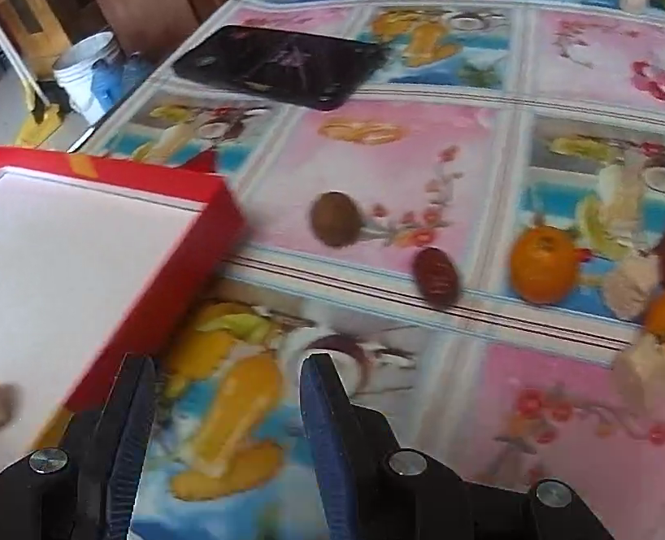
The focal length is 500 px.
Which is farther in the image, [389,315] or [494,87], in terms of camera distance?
[494,87]

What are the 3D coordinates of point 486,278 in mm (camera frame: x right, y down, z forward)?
(68, 4, 213)

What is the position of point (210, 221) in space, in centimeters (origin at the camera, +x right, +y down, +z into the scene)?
(-5.5, -2.2, 21.9)

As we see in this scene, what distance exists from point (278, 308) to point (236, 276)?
3.1 cm

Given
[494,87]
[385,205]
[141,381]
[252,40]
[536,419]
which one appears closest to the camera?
[141,381]

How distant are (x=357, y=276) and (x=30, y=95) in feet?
7.904

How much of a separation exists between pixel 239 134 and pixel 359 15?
174mm

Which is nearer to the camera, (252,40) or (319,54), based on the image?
(319,54)

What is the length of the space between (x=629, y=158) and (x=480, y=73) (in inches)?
4.66

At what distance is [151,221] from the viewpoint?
25.9cm

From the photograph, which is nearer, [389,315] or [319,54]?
[389,315]

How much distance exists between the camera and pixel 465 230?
0.762ft

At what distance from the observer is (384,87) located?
12.46 inches

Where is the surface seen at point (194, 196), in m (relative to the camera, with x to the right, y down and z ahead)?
(-0.070, -0.038, 0.246)

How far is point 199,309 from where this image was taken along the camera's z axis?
0.235m

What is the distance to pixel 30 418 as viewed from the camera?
0.192m

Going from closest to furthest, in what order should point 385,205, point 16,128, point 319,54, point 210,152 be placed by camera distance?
point 385,205
point 210,152
point 319,54
point 16,128

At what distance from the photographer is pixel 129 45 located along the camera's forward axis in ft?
5.177

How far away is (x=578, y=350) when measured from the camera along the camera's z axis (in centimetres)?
18.3

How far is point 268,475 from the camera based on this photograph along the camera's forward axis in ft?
0.579

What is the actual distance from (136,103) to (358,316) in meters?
0.274

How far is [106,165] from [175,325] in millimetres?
112

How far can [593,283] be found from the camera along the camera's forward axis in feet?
0.653
